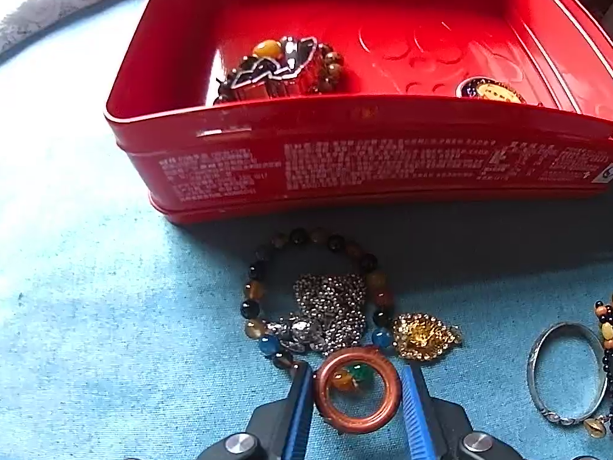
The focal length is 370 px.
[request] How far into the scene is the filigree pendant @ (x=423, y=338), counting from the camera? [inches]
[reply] 5.7 in
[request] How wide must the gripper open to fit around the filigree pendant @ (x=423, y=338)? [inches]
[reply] 0.7 in
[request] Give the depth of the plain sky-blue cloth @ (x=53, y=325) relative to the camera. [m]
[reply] 0.130 m
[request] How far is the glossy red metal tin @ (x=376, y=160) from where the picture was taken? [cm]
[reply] 13.3 cm
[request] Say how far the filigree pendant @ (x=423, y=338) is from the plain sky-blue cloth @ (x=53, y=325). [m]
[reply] 0.167 m
